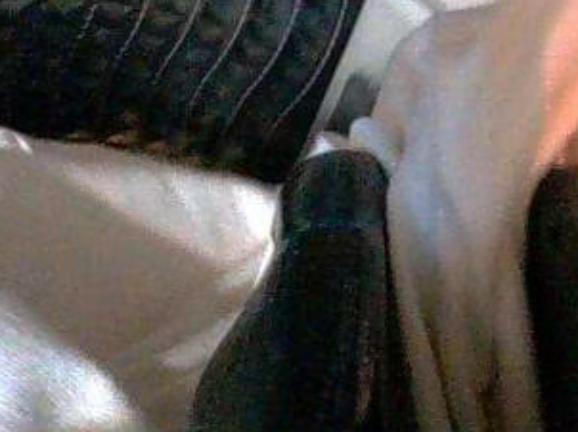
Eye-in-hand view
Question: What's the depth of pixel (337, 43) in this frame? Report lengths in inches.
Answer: 21.3 in

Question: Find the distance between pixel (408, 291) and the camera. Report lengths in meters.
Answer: 0.075 m

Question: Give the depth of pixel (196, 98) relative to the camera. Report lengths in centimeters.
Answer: 57.8 cm

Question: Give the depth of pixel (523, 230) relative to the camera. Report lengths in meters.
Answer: 0.075 m

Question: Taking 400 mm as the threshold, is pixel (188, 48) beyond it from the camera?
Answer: Yes

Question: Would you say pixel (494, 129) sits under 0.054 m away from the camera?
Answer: No

